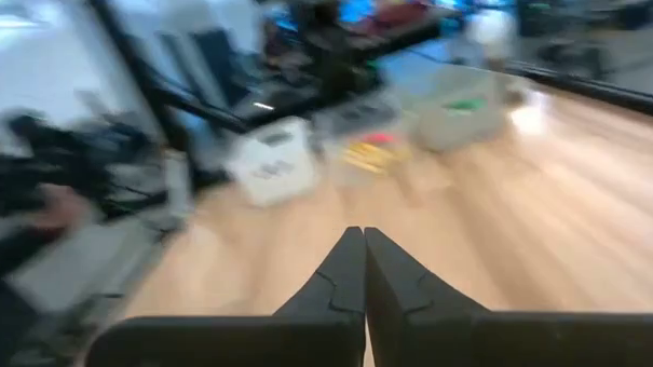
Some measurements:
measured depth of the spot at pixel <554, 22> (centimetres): 363.5
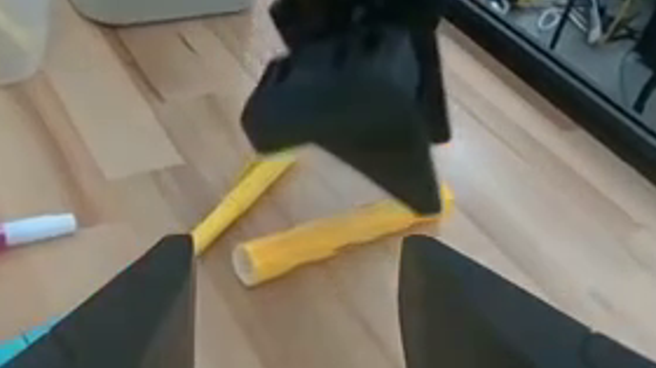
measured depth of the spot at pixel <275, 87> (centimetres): 25.6
